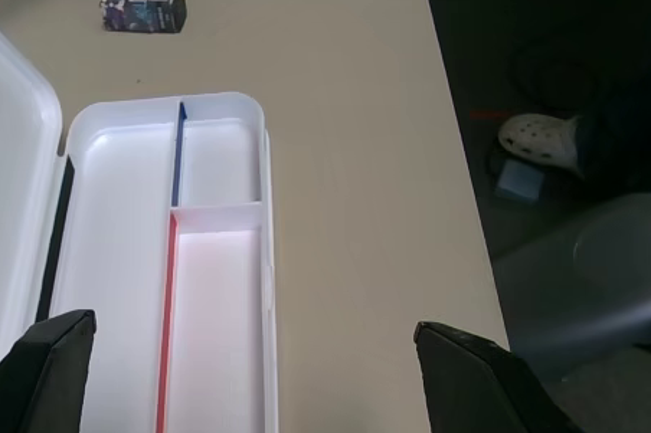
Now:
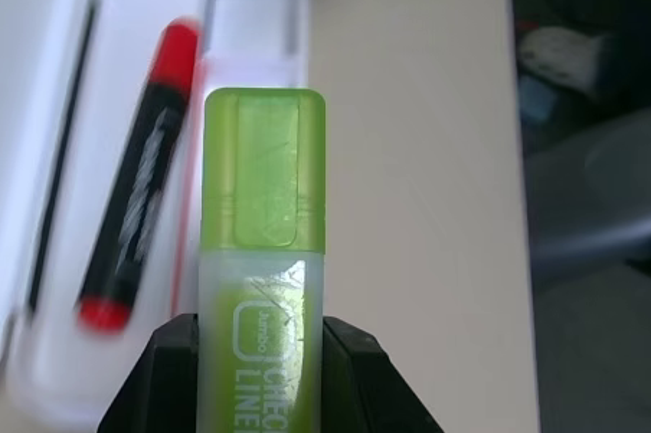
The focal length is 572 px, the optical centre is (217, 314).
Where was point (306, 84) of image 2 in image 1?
[275, 221]
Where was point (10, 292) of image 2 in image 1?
out of view
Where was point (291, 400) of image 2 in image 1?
out of view
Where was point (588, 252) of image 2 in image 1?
[593, 339]
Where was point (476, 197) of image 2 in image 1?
[454, 317]
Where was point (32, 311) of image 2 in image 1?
out of view
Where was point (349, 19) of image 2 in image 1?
[310, 157]
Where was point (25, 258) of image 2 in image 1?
hidden
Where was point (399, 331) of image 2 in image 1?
out of view
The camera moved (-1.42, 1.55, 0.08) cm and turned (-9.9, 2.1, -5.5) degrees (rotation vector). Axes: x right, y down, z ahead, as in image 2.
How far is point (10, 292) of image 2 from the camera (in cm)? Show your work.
Same point in image 1: out of view, so can't triangulate
Depth ≈ 18.6 cm
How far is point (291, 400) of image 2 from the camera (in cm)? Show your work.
Same point in image 1: out of view, so can't triangulate
Depth ≈ 10.5 cm
